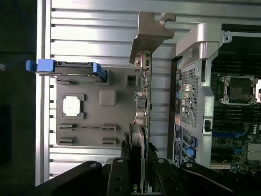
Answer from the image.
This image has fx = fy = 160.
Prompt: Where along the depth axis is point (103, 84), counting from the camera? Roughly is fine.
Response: Close to 381 mm.

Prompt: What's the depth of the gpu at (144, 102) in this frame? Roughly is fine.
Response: Around 143 mm.

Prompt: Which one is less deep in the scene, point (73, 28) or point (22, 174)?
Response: point (73, 28)

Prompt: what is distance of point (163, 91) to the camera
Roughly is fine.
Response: 431 mm.

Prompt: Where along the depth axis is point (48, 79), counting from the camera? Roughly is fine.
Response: Roughly 423 mm.

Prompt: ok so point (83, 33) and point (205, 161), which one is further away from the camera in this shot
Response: Point (83, 33), by depth.

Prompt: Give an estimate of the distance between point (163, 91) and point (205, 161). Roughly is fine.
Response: The distance is about 211 mm.

